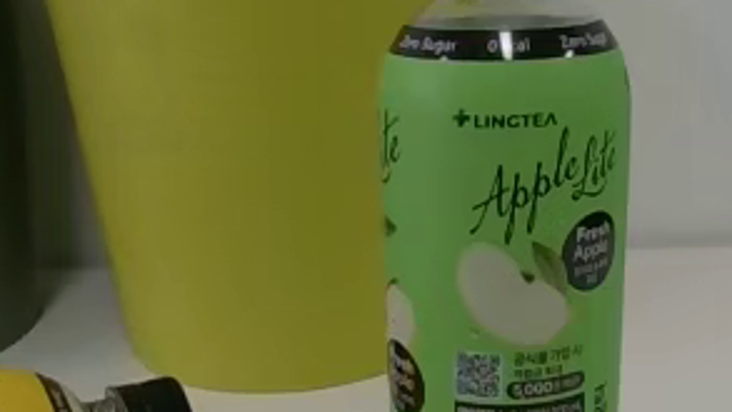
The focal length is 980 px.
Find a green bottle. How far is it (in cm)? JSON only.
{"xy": [503, 138], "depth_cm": 21.9}
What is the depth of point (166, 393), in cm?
32.7
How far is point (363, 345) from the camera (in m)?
0.428
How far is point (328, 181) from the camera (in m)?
0.390
